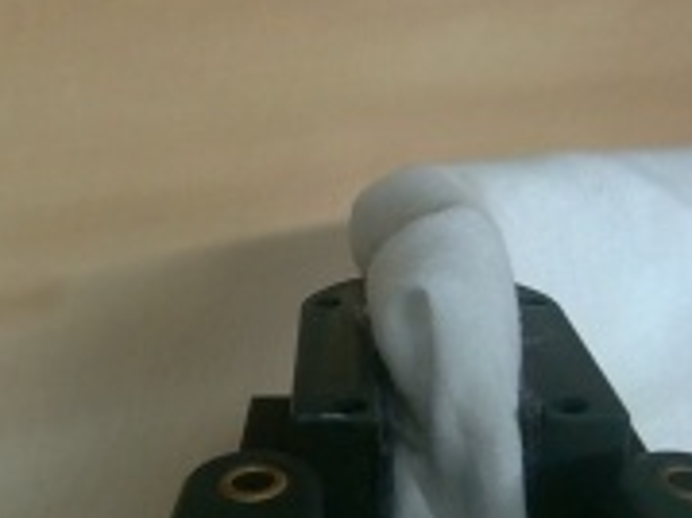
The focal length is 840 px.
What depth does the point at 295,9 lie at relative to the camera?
19.6 cm

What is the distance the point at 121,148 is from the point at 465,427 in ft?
0.341

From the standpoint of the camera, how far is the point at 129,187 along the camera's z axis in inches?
6.22

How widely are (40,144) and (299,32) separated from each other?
6.4 centimetres

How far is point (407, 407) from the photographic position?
0.087 meters

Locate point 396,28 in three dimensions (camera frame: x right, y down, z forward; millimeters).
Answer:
(12, -54, 202)

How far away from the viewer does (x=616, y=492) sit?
0.233 feet

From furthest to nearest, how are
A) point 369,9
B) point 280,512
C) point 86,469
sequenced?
point 369,9
point 86,469
point 280,512

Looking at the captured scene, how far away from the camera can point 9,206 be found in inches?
5.88

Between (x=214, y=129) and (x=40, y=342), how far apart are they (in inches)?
2.24

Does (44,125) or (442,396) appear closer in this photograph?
(442,396)

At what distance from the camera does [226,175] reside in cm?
16.5

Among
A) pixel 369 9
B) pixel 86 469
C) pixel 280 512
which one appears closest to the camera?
pixel 280 512

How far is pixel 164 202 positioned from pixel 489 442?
95 millimetres

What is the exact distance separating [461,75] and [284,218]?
0.208ft

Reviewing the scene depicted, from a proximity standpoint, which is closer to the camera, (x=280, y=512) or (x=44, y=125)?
(x=280, y=512)

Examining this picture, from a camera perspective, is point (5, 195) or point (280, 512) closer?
point (280, 512)

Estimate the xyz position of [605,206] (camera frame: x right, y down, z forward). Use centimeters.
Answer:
(5.0, -1.0, 16.5)

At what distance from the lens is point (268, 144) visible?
17.2 cm

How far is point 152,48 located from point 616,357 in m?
0.113

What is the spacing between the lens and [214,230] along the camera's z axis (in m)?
0.158

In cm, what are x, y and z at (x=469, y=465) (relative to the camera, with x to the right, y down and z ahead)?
(1.2, 2.0, 8.1)

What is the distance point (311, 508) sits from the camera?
68 mm
